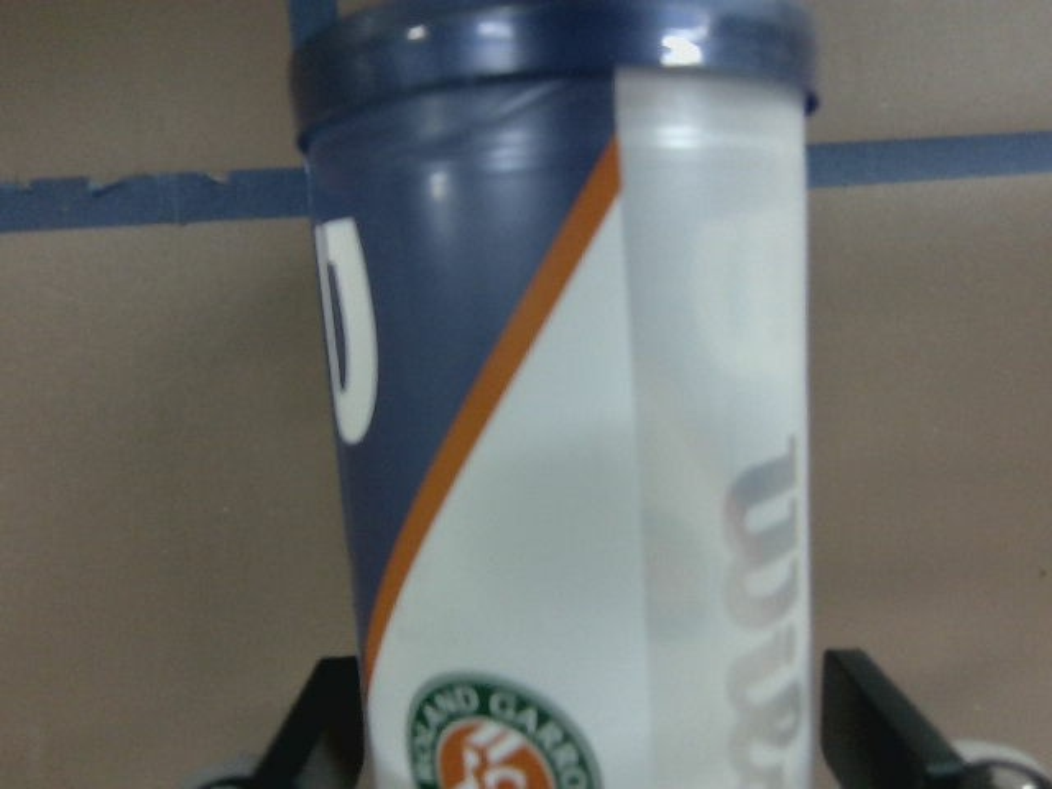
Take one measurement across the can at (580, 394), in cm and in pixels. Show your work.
Physical span ≈ 6.8 cm
Edge pixels: (331, 394), (807, 394)
Apparent span = 807 − 331 = 476 px
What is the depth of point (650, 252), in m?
0.088
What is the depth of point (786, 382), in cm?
10.5
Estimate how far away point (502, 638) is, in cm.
9.3
